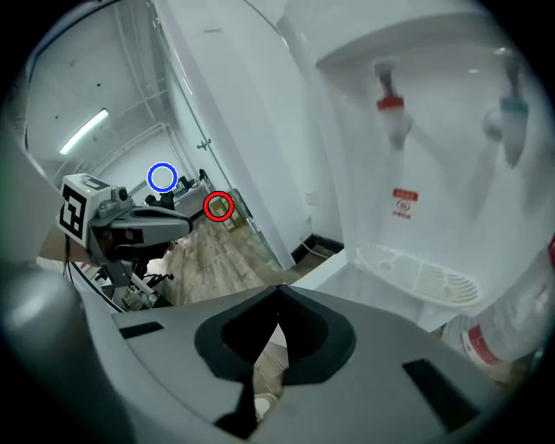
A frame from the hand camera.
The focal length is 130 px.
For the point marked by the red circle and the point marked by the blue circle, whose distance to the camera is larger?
the point marked by the blue circle
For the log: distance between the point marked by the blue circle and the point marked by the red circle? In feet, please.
about 9.4 feet
